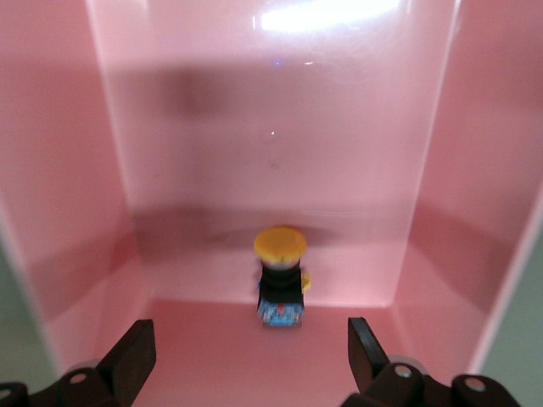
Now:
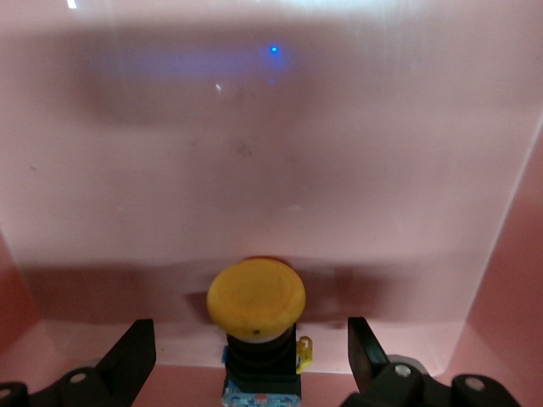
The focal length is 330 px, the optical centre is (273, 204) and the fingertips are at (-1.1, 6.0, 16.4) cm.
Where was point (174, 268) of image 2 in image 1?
[230, 234]
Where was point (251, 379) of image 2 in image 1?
[276, 294]
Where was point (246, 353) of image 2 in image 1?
[274, 277]
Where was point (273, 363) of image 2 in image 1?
[289, 285]
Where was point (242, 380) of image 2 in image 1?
[270, 294]
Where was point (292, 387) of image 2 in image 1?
[299, 300]
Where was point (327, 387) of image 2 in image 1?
[318, 314]
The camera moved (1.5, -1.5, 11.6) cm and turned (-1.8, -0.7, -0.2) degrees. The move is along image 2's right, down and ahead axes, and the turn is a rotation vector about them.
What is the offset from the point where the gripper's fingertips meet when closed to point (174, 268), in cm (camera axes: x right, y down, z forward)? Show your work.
Match in image 1: (230, 234)
Lens distortion: small
With the camera's turn undone = (230, 234) rotated by (1.8, 0.7, 0.2) degrees = (234, 223)
Shift in x = 234 - 174 = 60 px
Pixels from centre = 234 - 273 = -39 px
Depth = (focal length * move right - pixels from centre * move ahead) / shift = (330 * 1.5 - (-39) * 11.6) / 60 = (495 - (-452.4)) / 60 = 947.4 / 60 = 15.8 cm
Right of the camera = (x - centre x) * depth / focal length = (174 - 273) * 15.8 / 330 = -4.7 cm
Down from the camera = (y - centre y) * depth / focal length = (268 - 204) * 15.8 / 330 = 3.1 cm
From the fingertips = (right, down, depth) - fingertips = (-4.7, 3.1, 15.8) - (-1.1, 6.0, 16.4) = (-3.6, -2.9, -0.6) cm
If I closed now, would that point be between the fingertips? no
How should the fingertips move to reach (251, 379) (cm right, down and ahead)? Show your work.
Match in image 1: (276, 294)
Lens distortion: small
With the camera's turn undone = (276, 294) rotated by (1.8, 0.7, 0.2) degrees = (280, 283)
Shift in y = 283 - 379 = -96 px
Pixels from centre = 283 - 204 = 79 px
Depth = (focal length * move down - pixels from centre * move ahead) / shift = (330 * (-1.5) - 79 * 11.6) / (-96) = (-495 - 916.4) / (-96) = -1411.4 / (-96) = 14.7 cm
Right of the camera = (x - centre x) * depth / focal length = (251 - 273) * 14.7 / 330 = -1.0 cm
Down from the camera = (y - centre y) * depth / focal length = (379 - 204) * 14.7 / 330 = 7.8 cm
From the fingertips = (right, down, depth) - fingertips = (-1.0, 7.8, 14.7) - (-1.1, 6.0, 16.4) = (0.1, 1.8, -1.7) cm
If I closed now, would that point be between the fingertips? maybe
